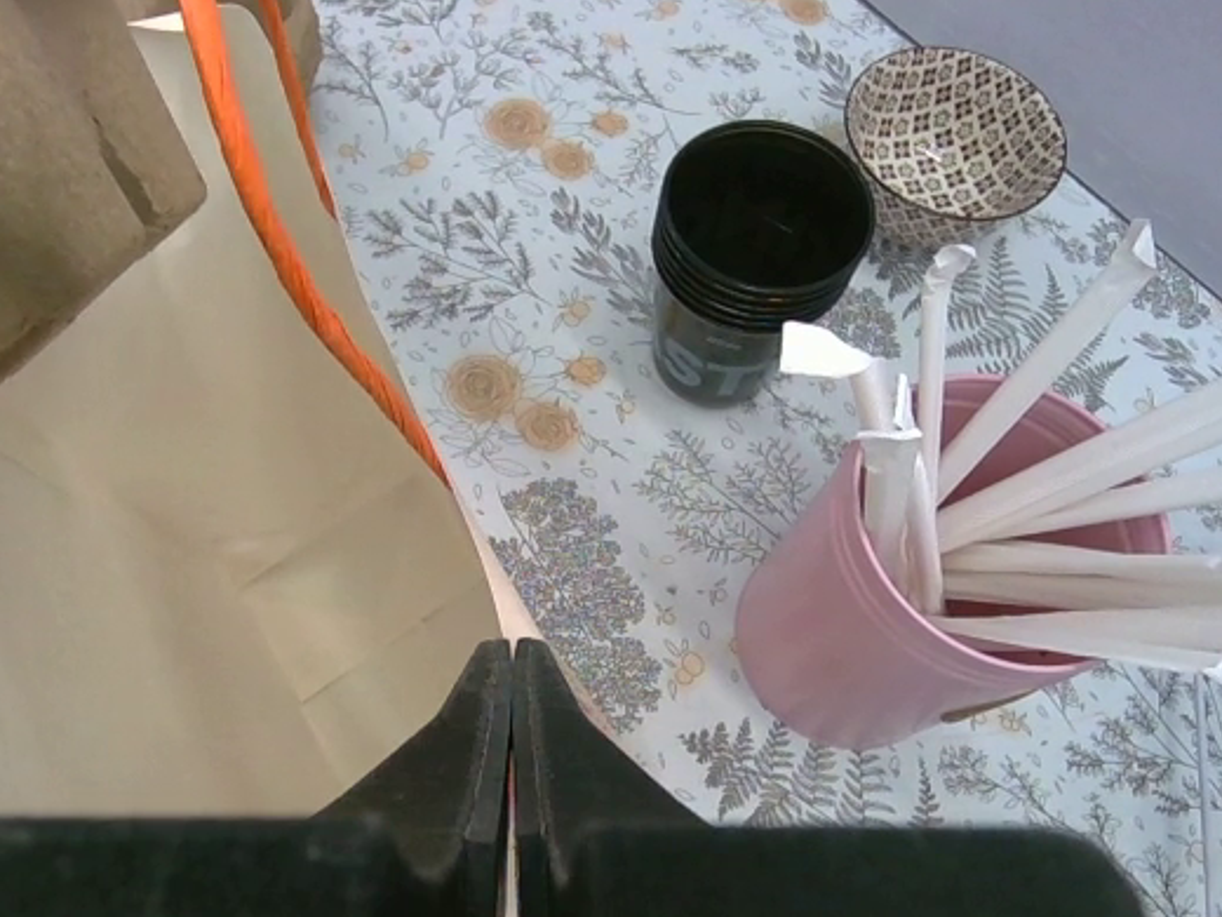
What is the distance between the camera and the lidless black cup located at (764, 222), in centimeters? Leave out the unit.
43.9
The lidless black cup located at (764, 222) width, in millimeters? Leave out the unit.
89
